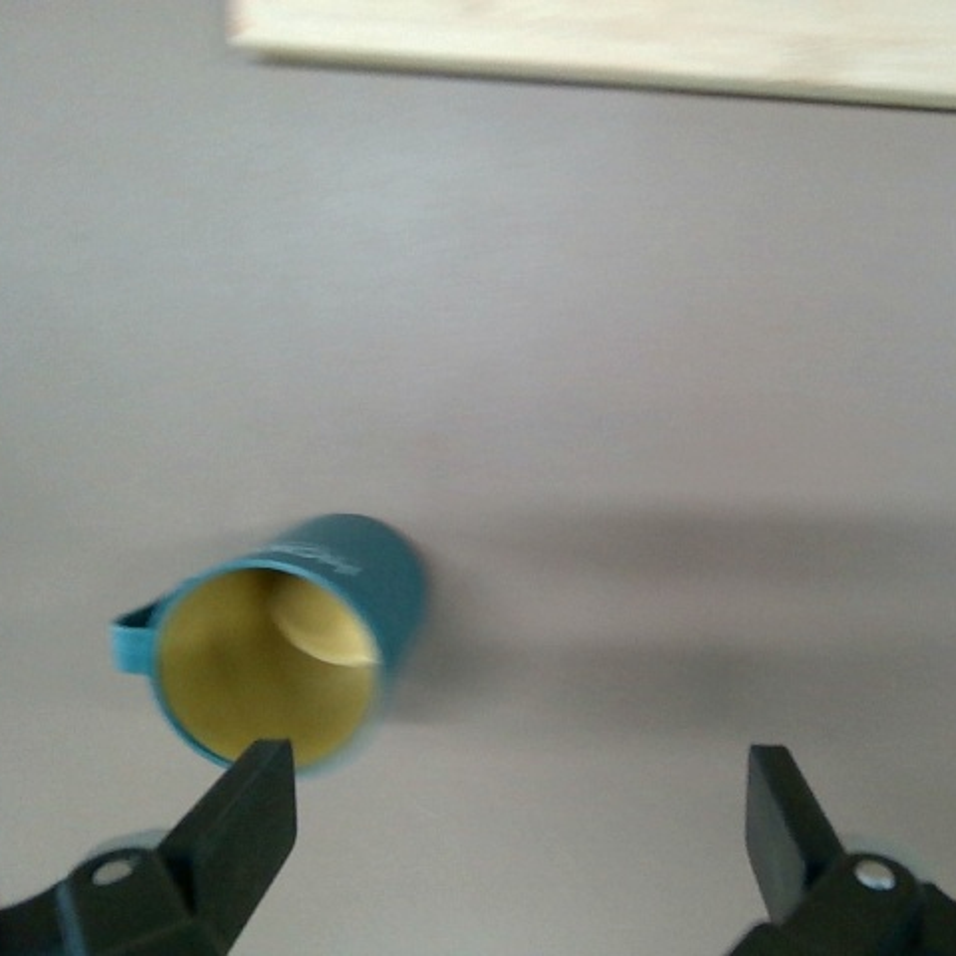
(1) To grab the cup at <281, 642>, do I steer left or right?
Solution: left
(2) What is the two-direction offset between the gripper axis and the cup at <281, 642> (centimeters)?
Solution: 12.2 left, 3.3 down
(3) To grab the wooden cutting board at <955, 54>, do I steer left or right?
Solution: right
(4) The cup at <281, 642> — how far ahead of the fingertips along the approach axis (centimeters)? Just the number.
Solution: 17.9
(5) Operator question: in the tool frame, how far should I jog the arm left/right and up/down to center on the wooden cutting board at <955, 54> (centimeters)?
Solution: 16.7 right, 21.7 up
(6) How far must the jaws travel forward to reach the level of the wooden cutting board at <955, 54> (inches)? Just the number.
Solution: 6.9
